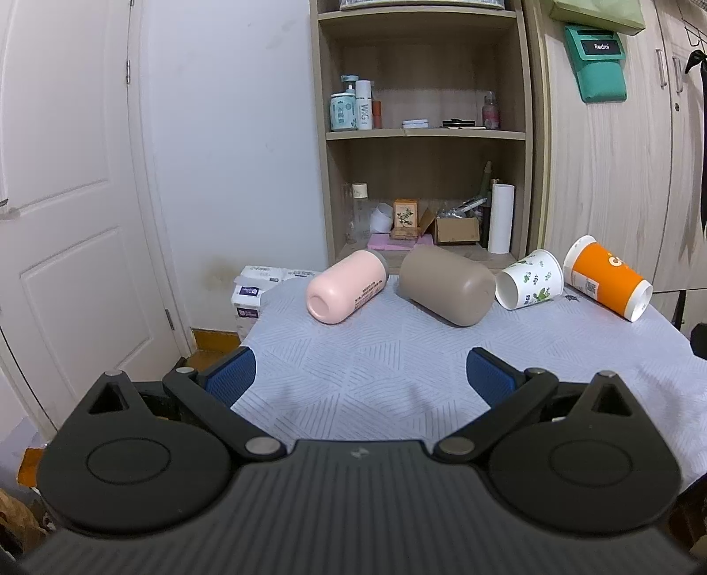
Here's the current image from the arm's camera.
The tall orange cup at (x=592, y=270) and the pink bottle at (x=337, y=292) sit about 13.9 inches from each other.
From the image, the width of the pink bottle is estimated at 2.3 inches.
